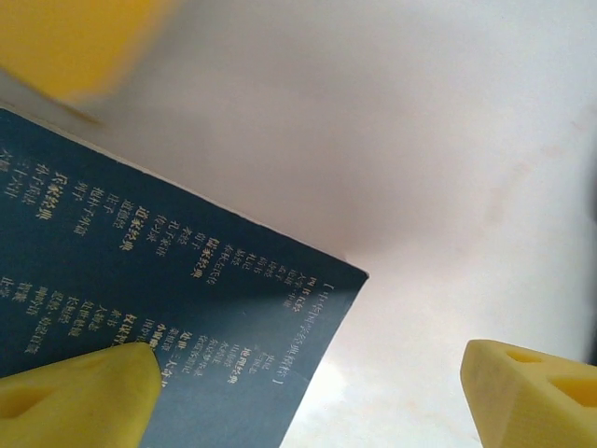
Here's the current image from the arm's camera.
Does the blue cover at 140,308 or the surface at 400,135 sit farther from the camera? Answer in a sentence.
Seen from the camera, of the blue cover at 140,308 and the surface at 400,135 the further one is the surface at 400,135.
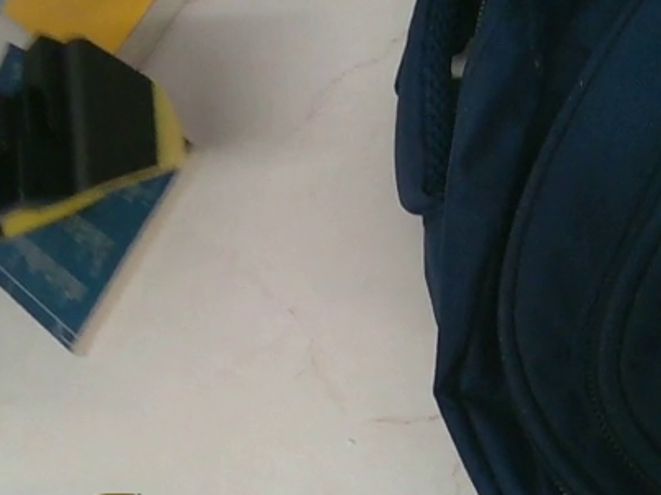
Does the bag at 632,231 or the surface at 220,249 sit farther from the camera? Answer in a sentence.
Seen from the camera, of the bag at 632,231 and the surface at 220,249 the further one is the surface at 220,249.
